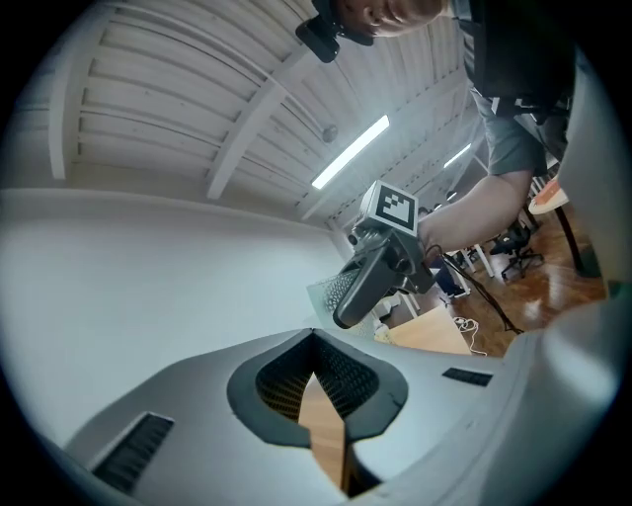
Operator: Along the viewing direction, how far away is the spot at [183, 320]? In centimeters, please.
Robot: 80.8
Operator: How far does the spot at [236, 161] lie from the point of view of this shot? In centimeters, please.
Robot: 120.0
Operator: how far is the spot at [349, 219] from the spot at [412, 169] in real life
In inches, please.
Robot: 75.9
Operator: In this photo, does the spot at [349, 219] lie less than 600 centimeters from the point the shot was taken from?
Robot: yes
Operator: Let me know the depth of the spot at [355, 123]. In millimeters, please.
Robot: 1613
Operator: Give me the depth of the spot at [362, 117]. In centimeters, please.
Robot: 155.7
